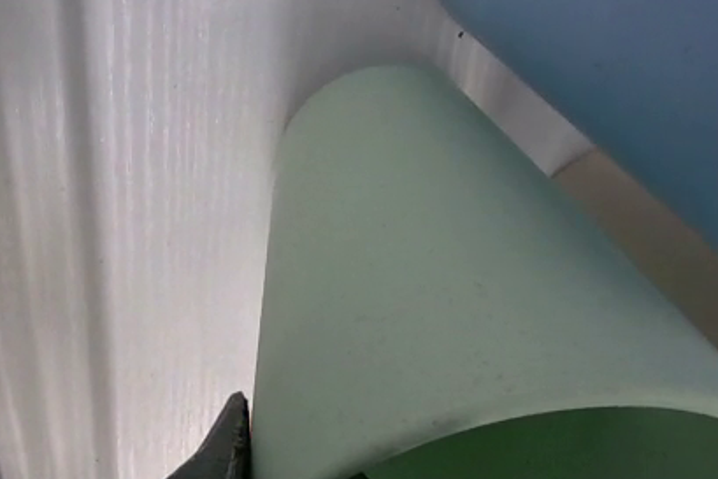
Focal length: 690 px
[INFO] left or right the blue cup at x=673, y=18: Right
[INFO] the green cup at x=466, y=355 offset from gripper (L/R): Right 26mm
